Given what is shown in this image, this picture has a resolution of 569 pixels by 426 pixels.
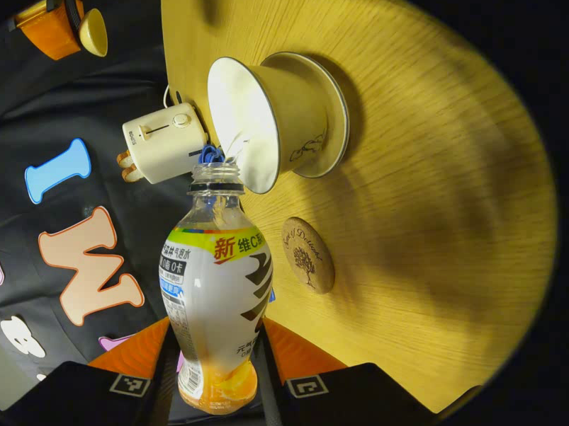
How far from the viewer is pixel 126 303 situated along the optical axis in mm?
526

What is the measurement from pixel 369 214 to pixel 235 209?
0.288 ft

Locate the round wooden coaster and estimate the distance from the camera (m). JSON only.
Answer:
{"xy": [307, 255], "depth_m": 0.234}

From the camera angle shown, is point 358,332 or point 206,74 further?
point 206,74

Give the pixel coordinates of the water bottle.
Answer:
(215, 288)

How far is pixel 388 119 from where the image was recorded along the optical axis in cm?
9.8

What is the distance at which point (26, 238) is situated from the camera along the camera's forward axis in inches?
16.07

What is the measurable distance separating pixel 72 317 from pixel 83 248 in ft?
0.97

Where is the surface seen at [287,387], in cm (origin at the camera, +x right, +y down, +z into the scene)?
(0.7, 6.9, 5.9)

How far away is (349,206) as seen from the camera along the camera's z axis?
0.16 metres

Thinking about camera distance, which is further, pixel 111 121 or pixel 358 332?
pixel 111 121

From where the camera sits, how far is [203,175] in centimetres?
10.4

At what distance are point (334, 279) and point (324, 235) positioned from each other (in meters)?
0.05

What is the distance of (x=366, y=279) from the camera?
6.63 inches

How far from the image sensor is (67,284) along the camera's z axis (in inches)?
17.82

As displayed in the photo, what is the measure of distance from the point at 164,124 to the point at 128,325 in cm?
68.2

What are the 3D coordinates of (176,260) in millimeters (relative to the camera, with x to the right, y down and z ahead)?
(-46, 23, 88)

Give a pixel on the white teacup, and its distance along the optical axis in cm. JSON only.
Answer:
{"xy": [271, 127], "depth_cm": 9.3}

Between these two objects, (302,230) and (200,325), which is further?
(302,230)

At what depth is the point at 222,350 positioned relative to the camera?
8.9cm
